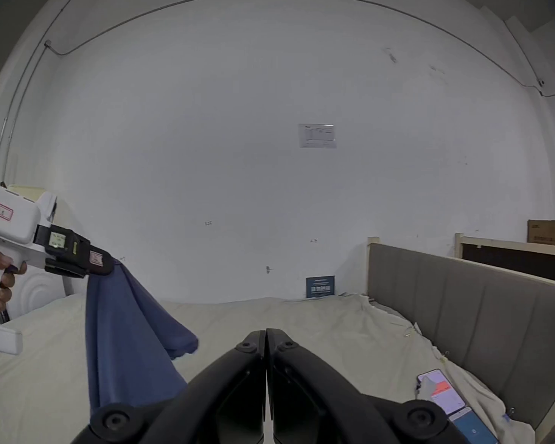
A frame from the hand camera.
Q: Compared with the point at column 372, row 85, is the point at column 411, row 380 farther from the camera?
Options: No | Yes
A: No
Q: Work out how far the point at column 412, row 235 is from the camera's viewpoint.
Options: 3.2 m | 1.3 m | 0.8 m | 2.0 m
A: 1.3 m
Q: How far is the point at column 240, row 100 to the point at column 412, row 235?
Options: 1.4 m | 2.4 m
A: 1.4 m
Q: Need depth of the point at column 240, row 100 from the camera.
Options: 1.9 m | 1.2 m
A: 1.2 m
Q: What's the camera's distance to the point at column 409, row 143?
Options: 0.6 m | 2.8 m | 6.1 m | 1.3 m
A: 1.3 m
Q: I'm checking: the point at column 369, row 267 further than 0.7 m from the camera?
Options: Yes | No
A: Yes
